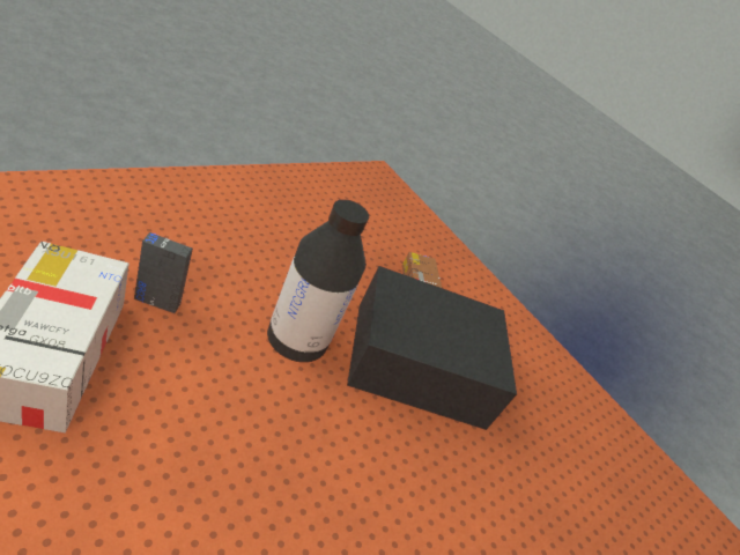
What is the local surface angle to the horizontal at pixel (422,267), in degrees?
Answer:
0
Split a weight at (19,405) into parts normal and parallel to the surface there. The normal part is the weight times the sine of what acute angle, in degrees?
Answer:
0
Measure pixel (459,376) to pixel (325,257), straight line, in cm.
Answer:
15.9
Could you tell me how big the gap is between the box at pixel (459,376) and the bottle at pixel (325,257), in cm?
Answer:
2.4
